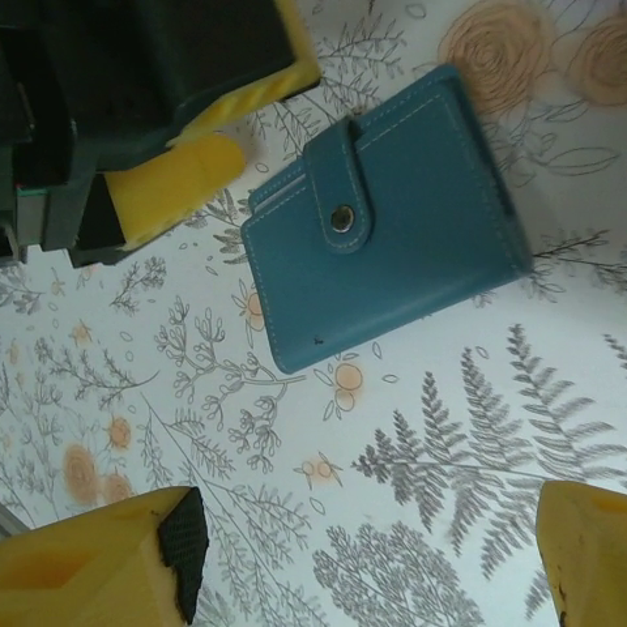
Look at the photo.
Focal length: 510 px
sensor-to-blue case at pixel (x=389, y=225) distance (centimeters)	17.9
gripper line-up move for the blue case (centimeters)	right 0.9 / up 2.4
